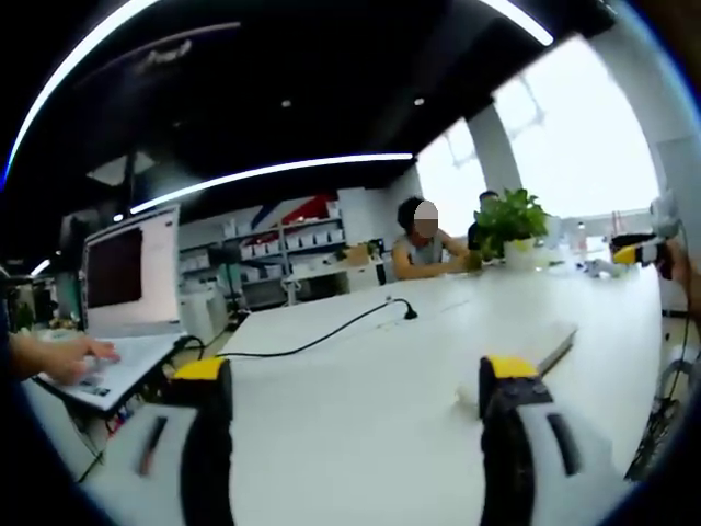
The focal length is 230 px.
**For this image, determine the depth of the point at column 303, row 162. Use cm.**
Roughly 365.3 cm.

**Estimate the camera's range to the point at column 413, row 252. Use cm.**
Roughly 142.2 cm.

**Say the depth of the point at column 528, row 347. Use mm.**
Roughly 281 mm.

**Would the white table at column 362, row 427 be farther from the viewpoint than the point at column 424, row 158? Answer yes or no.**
No.

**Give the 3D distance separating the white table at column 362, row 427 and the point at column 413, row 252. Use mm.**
Roughly 1277 mm.

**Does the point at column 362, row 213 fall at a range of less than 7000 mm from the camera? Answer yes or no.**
Yes.

